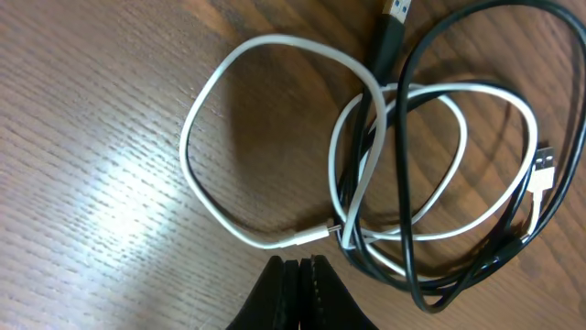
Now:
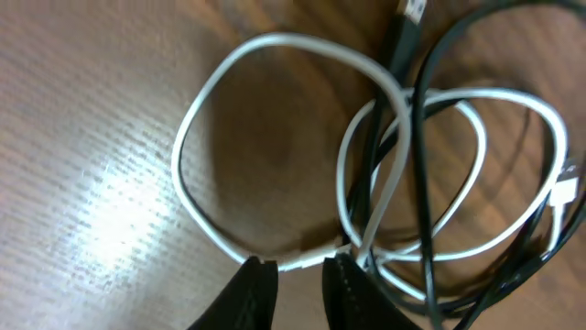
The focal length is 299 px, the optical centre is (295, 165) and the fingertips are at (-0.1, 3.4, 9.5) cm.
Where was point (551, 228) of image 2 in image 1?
[531, 213]
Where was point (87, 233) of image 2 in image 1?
[105, 211]
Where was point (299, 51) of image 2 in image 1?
[293, 48]
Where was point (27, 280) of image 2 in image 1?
[53, 251]
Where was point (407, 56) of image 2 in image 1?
[393, 53]
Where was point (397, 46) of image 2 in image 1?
[383, 44]
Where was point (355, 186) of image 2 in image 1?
[345, 172]
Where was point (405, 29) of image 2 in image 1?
[389, 28]
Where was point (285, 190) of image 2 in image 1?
[281, 174]
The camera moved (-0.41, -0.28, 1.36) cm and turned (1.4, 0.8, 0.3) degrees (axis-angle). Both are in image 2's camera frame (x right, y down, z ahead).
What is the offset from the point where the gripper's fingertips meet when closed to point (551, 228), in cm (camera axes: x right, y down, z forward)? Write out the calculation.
In image 1: (531, 213)
Lens distortion: small
Without the rotation = (531, 213) rotated by (-1.4, -0.8, -0.3) degrees = (526, 219)
Parallax in x = 526 − 551 = -25 px
Pixels from centre = 526 − 295 = 231 px
Depth = (focal length × move right − pixels from centre × move ahead) / parallax = (299 × (-0.41) − 231 × 1.36) / (-25) = (-122.59 − 314.16) / (-25) = -436.75 / (-25) = 17.5 cm
Right of the camera ≈ 15.2 cm
Down from the camera ≈ 3.8 cm
Offset = (right, down, depth) − fingertips = (15.2, 3.8, 17.5) − (-0.1, 3.4, 9.5) = (15.3, 0.4, 8.0) cm
Between the fingers? no
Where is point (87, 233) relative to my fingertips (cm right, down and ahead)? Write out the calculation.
In image 1: (105, 211)
Lens distortion: small
Without the rotation = (105, 211) rotated by (-1.4, -0.8, -0.3) degrees = (99, 220)
Parallax in y = 220 − 233 = -13 px
Pixels from centre = 220 − 165 = 55 px
Depth = (focal length × move down − pixels from centre × move ahead) / parallax = (299 × (-0.28) − 55 × 1.36) / (-13) = (-83.72 − 74.8) / (-13) = -158.52 / (-13) = 12.2 cm
Right of the camera = (x − centre x) × depth / focal length = (87 − 295) × 12.2 / 299 = -8.5 cm
Down from the camera = (y − centre y) × depth / focal length = (233 − 165) × 12.2 / 299 = 2.8 cm
Offset = (right, down, depth) − fingertips = (-8.5, 2.8, 12.2) − (-0.1, 3.4, 9.5) = (-8.4, -0.6, 2.7) cm
Between the fingers? no
